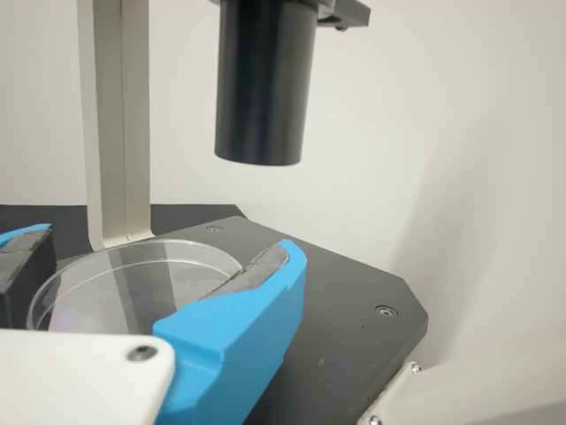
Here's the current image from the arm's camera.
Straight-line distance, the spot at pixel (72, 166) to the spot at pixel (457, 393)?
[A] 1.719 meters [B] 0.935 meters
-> B
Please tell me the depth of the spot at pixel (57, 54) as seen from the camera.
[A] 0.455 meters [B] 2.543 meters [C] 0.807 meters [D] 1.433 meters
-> C
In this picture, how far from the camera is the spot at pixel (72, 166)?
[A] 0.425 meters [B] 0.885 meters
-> B
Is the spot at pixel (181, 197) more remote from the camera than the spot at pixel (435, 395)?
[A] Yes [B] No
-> A
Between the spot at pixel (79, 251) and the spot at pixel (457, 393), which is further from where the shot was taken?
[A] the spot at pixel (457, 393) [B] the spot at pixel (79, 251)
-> B
